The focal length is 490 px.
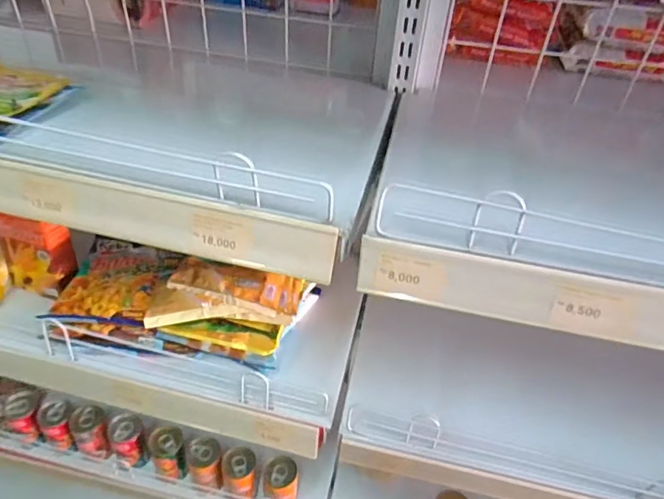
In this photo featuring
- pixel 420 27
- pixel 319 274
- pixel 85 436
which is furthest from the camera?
pixel 85 436

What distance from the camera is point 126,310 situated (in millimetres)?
585

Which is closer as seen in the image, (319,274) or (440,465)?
(319,274)

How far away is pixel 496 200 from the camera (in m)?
0.322

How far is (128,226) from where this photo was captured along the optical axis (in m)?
0.386

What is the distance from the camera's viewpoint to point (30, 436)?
81.4 cm

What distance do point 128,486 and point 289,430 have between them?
0.446 metres

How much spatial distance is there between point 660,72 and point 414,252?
1.626 feet

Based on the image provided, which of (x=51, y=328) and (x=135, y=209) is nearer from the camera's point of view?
(x=135, y=209)

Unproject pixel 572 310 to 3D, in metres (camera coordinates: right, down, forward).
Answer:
(0.163, 0.041, 0.334)

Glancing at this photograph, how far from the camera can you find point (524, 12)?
0.589m

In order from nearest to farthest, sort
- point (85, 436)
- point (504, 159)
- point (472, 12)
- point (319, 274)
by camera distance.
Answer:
point (319, 274) < point (472, 12) < point (504, 159) < point (85, 436)

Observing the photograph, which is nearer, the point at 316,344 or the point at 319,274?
the point at 319,274

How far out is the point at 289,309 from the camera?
55.4 cm

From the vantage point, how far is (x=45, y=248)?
602 millimetres

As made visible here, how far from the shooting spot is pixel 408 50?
54.5cm

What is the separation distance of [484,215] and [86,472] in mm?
818

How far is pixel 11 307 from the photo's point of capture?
0.621 meters

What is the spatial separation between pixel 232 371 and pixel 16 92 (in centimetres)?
35.5

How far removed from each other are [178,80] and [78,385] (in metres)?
0.410

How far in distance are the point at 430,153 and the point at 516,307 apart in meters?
0.322

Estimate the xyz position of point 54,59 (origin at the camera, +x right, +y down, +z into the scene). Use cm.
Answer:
(-40.4, -27.7, 71.9)

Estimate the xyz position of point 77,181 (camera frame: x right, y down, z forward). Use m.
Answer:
(-0.196, -0.052, 0.378)
